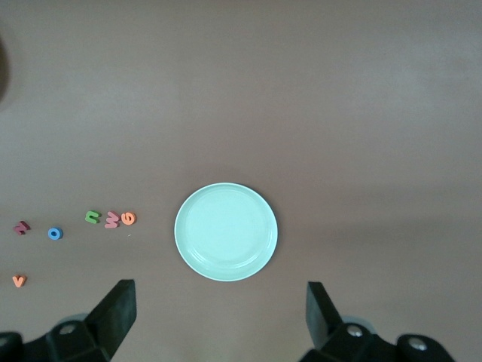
Q: Moving forward 19 centimeters along where it's aimed, does the hand stay short of the blue plate at pixel 224,228?
[A] No [B] Yes
A: B
